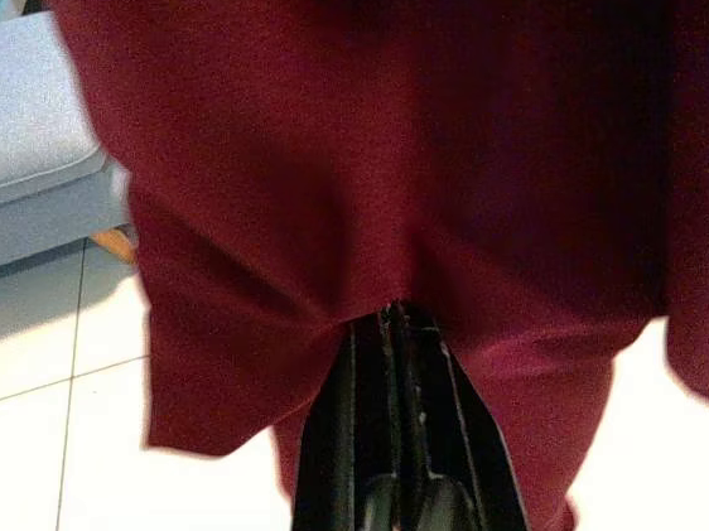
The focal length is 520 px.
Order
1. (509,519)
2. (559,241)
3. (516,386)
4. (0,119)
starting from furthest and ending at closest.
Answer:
(0,119), (516,386), (559,241), (509,519)

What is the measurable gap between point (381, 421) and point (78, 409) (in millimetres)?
950

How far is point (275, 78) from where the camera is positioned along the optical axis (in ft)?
0.222

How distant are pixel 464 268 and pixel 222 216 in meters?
0.043

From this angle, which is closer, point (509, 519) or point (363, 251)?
point (509, 519)

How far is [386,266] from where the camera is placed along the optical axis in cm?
9.0

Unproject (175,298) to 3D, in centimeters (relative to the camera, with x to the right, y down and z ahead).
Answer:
(-3.5, 0.6, 10.0)

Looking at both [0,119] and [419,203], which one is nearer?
[419,203]

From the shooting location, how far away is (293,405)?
11.1 centimetres

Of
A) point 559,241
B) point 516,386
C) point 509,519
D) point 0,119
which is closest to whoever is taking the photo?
point 509,519

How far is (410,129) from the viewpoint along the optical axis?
75mm

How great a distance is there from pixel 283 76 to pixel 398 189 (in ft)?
0.084

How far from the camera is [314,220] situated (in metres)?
0.082

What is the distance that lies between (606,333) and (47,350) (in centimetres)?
105.0

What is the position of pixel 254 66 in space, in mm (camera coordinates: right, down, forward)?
(-13, -27, 67)

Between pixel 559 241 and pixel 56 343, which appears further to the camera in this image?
pixel 56 343

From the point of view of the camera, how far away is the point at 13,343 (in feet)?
3.124

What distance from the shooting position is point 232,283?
92 mm

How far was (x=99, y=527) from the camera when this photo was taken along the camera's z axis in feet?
2.506

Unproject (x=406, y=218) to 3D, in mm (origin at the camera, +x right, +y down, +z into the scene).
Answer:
(9, -8, 86)

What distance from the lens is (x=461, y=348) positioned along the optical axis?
0.323ft
